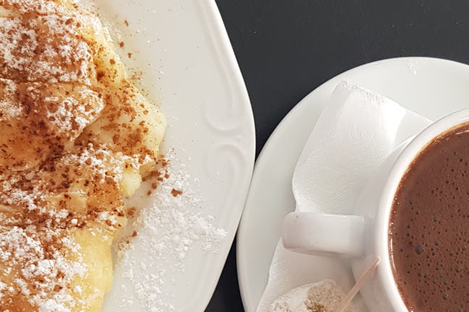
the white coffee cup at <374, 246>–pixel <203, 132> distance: 3 inches
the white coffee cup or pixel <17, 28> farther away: Pixel <17, 28>
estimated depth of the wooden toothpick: 10 inches
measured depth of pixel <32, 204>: 10 inches
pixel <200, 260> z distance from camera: 11 inches
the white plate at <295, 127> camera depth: 11 inches
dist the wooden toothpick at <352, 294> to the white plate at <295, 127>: 3 inches
